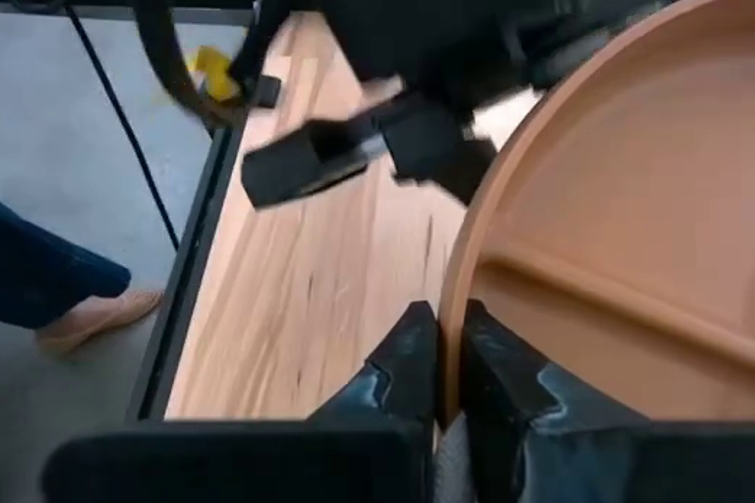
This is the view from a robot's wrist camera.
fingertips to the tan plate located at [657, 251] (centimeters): 6.3
